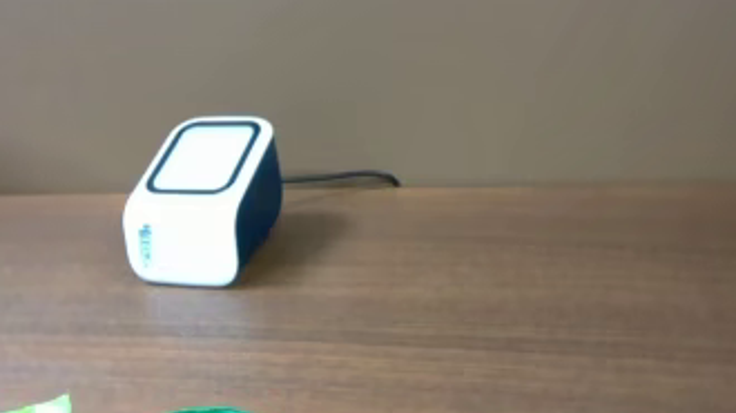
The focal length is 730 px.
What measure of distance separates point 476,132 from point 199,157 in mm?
232

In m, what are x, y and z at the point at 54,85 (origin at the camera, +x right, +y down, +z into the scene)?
(-0.290, -0.112, 0.679)

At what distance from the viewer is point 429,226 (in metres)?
0.57

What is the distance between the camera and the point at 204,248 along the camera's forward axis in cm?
50.9

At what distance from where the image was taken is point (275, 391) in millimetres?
409

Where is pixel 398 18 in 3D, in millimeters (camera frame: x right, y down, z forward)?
(25, -152, 588)

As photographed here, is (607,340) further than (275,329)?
No

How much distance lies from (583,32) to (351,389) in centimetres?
33.8

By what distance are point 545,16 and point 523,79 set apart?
0.05 m

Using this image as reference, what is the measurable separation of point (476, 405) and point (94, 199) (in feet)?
1.55

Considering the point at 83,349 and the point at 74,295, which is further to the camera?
the point at 74,295

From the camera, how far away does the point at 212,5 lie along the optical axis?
0.61 m

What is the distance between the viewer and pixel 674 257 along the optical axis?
491 mm

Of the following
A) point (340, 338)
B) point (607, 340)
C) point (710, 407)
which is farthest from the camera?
point (340, 338)

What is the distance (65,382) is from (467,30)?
388mm

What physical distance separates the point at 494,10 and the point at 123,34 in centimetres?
32.2

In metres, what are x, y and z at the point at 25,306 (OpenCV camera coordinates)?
(-0.248, 0.073, 0.529)

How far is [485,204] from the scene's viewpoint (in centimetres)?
60.2

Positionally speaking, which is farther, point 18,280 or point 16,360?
point 18,280

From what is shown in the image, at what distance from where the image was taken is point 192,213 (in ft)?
1.66

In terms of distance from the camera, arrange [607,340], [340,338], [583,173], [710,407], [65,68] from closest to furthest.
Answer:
[710,407], [607,340], [340,338], [583,173], [65,68]

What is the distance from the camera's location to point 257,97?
25.38 inches

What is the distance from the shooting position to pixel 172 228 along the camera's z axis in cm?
51.0
